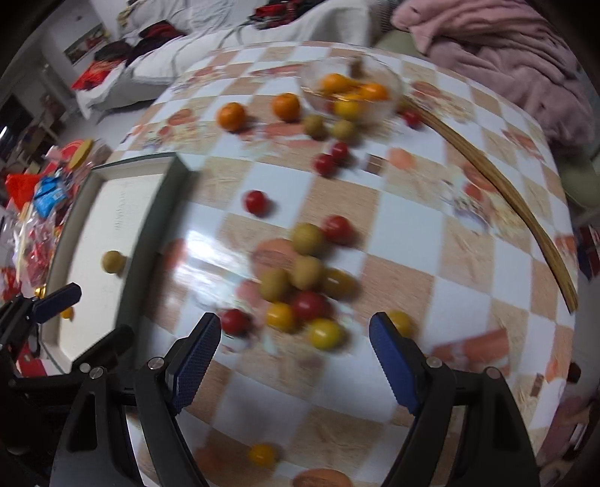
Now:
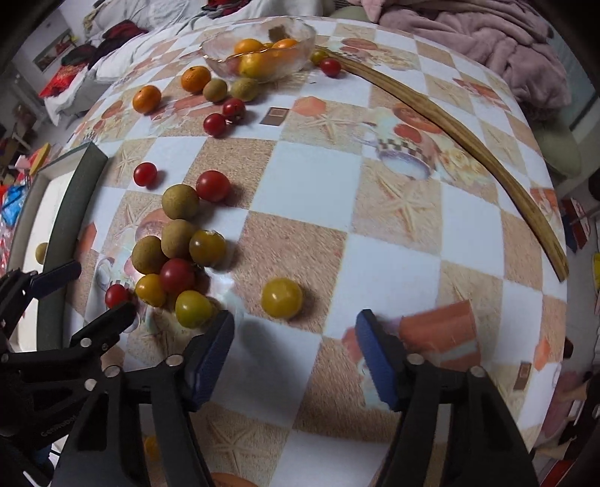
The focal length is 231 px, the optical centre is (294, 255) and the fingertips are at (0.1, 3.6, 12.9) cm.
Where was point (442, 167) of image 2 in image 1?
[495, 223]
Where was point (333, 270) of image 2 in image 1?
[427, 305]
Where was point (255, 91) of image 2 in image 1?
[355, 135]
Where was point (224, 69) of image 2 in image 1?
[317, 103]
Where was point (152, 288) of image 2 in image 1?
[284, 317]
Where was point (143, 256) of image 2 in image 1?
[275, 286]
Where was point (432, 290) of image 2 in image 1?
[484, 319]
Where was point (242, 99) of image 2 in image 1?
[344, 142]
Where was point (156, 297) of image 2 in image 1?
[288, 324]
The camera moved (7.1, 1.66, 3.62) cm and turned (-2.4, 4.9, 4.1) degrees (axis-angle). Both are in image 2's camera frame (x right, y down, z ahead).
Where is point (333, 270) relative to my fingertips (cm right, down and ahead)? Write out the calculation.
Same point in image 1: (427, 305)
Lens distortion: too large to triangulate
Depth ≈ 13.4 cm
Right of the camera = (x - centre x) · depth / focal length = (333 - 294) · 13.4 / 231 = 2.3 cm
Down from the camera = (y - centre y) · depth / focal length = (270 - 255) · 13.4 / 231 = 0.9 cm
Offset = (right, down, depth) - fingertips = (2.3, 0.9, 13.4) - (0.1, 3.6, 12.9) = (2.2, -2.7, 0.5) cm
Between the fingers? no
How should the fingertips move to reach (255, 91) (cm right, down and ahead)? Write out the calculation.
Same point in image 1: (355, 135)
Lens distortion: too large to triangulate
Depth ≈ 17.1 cm
Right of the camera ≈ -3.6 cm
Down from the camera ≈ -15.2 cm
Offset = (right, down, depth) - fingertips = (-3.6, -15.2, 17.1) - (0.1, 3.6, 12.9) = (-3.7, -18.8, 4.2) cm
Between the fingers? no
